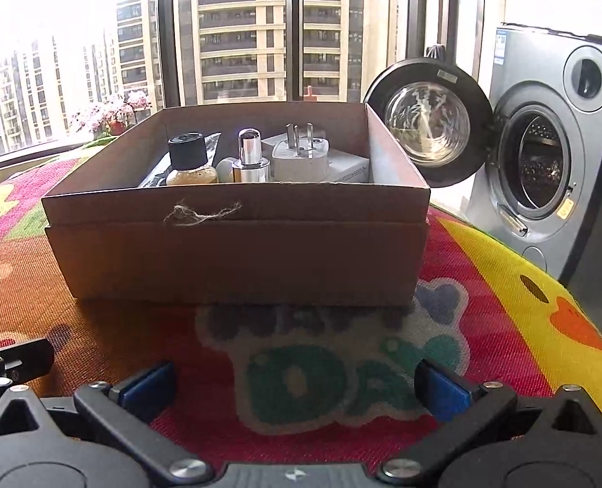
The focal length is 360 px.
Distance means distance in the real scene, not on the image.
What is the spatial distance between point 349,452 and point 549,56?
1156 mm

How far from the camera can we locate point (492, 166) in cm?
118.7

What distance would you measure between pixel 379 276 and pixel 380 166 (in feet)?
0.38

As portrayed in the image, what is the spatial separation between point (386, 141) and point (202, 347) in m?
0.18

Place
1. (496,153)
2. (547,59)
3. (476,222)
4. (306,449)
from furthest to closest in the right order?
1. (476,222)
2. (496,153)
3. (547,59)
4. (306,449)

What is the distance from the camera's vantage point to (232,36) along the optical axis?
172.5cm

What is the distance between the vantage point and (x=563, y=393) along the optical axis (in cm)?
7.2

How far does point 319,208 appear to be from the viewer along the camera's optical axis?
0.517ft

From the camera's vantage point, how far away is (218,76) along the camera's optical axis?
1.85m

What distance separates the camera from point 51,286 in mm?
203

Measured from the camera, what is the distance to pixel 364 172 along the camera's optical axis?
299mm

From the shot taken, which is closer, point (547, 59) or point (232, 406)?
point (232, 406)

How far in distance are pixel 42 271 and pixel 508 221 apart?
128.6 centimetres

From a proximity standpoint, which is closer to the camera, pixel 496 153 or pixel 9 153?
pixel 496 153

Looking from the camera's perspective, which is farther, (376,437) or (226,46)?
(226,46)

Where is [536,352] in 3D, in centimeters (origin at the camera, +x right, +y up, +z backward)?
(13.0, -5.6, -16.1)

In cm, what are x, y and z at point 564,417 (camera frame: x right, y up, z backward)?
(6.9, -4.3, -6.7)

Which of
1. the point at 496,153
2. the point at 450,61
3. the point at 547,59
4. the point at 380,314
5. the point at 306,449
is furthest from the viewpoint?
the point at 450,61

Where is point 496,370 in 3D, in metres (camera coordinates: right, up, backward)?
(0.096, -0.060, -0.151)

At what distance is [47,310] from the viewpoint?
0.18 m

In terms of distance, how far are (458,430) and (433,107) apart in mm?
1405

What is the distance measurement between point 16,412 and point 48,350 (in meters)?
0.10

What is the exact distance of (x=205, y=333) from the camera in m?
0.17
